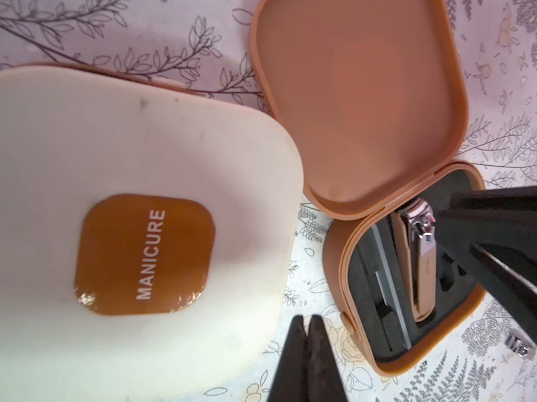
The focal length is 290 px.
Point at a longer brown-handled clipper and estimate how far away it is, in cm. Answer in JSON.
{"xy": [413, 222], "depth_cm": 15.6}
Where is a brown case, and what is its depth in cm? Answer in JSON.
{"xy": [353, 48], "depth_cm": 14.2}
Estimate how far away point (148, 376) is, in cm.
10.3
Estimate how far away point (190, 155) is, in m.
0.096
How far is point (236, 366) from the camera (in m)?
0.119
